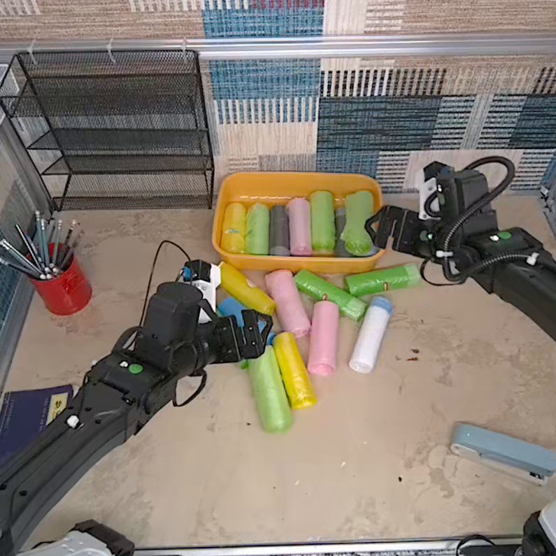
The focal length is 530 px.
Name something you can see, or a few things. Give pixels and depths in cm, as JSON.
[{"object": "pink roll beside grey", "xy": [299, 207], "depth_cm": 116.2}, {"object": "middle pink roll", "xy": [324, 315], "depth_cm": 99.4}, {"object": "small dark grey roll", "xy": [279, 215], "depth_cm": 114.4}, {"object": "yellow trash bag roll", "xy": [234, 222], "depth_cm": 113.0}, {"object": "lower yellow roll", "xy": [301, 391], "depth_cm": 89.0}, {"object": "black mesh shelf rack", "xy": [103, 129], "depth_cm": 111.4}]
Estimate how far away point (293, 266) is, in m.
1.059
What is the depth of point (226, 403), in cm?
92.6
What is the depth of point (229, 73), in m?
1.022
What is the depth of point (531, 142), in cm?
116.2
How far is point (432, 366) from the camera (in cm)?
96.3
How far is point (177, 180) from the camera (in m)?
1.219
